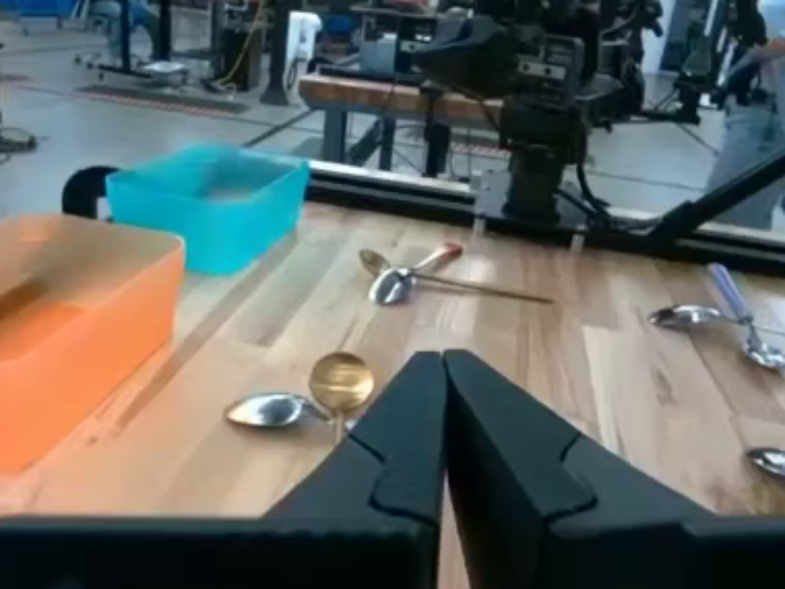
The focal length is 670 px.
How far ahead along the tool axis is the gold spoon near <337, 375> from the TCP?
Ignoring sideways offset, the gold spoon near <337, 375> is ahead of the fingertips along the gripper's axis by 11.2 in.
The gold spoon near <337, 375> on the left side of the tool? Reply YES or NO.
YES.
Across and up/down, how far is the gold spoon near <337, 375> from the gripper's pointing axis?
The alignment correction needed for the gold spoon near <337, 375> in the gripper frame is 1.7 in to the left and 6.2 in down.
